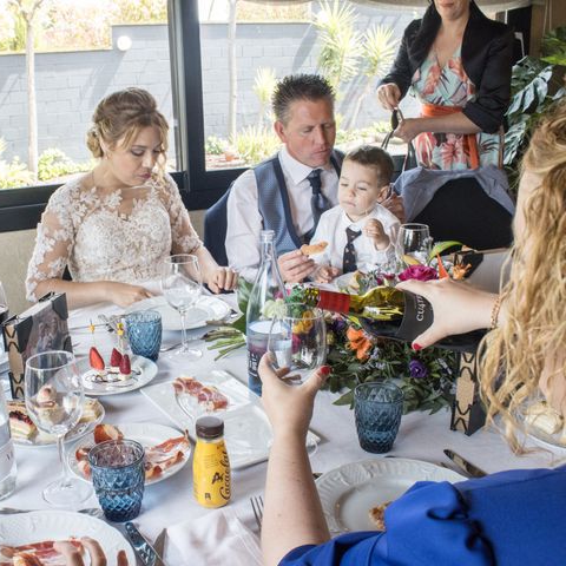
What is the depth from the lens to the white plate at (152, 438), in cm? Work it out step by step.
Opposite edges: (70, 454), (190, 453)
Real span across the line of sight ≈ 23.0 cm
Span in pixels = sqrt((190 - 70)^2 + (454 - 453)^2) = 120 px
Focal length ≈ 670 px
Depth = focal length * real span / span in pixels = 670 * 23.0 / 120 = 128.4 cm
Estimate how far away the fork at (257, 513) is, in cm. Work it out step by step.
Opposite edges: (251, 496), (260, 529)
Real span across the line of sight ≈ 5.4 cm
Span in pixels = sqrt((260 - 251)^2 + (529 - 496)^2) = 34 px
Depth = focal length * real span / span in pixels = 670 * 5.4 / 34 = 106.4 cm
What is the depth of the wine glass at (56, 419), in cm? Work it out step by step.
Opposite edges: (45, 351), (76, 507)
Real span across the line of sight ≈ 26.4 cm
Span in pixels = sqrt((76 - 45)^2 + (507 - 351)^2) = 159 px
Depth = focal length * real span / span in pixels = 670 * 26.4 / 159 = 111.2 cm
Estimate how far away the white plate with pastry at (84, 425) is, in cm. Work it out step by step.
Opposite edges: (9, 419), (105, 414)
Real span across the line of sight ≈ 19.0 cm
Span in pixels = sqrt((105 - 9)^2 + (419 - 414)^2) = 96 px
Depth = focal length * real span / span in pixels = 670 * 19.0 / 96 = 132.6 cm
